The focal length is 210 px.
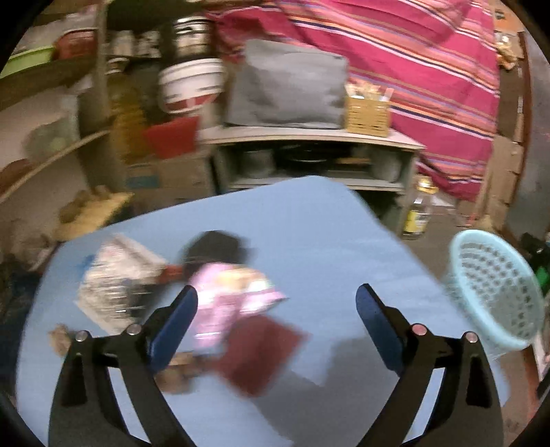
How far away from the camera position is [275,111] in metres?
0.726

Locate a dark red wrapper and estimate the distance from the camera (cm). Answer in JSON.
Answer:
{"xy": [265, 351], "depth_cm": 17.6}

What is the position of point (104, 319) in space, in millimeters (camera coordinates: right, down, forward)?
(-214, 117, 180)

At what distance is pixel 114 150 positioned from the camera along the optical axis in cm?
56.3

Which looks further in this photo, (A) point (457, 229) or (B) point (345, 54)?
(A) point (457, 229)

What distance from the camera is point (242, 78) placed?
70.7 centimetres

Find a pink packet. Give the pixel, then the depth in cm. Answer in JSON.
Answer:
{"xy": [227, 299], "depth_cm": 19.5}

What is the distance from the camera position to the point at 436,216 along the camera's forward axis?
1.190m

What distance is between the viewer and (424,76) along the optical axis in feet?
2.230

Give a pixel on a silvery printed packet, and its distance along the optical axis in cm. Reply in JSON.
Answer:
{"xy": [117, 282], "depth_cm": 19.7}

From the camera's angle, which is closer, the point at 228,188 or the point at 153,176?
the point at 153,176

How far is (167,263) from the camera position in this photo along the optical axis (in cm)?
29.0

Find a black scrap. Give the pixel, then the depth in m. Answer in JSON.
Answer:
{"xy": [217, 244], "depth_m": 0.259}

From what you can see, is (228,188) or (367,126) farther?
(228,188)

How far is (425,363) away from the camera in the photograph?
0.148 ft

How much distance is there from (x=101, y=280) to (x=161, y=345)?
218 millimetres

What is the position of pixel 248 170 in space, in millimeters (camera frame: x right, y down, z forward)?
(-111, -225, 842)

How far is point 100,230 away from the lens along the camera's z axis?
0.371 metres

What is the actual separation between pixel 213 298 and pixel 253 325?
49 millimetres

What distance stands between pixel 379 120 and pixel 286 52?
41.7 centimetres

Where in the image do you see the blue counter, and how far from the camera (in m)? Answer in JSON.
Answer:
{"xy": [309, 224], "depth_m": 0.350}

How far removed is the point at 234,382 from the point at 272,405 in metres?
0.042
